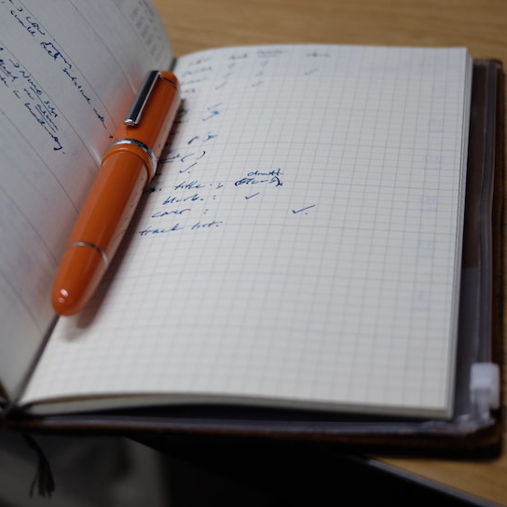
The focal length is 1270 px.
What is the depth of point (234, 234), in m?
0.403
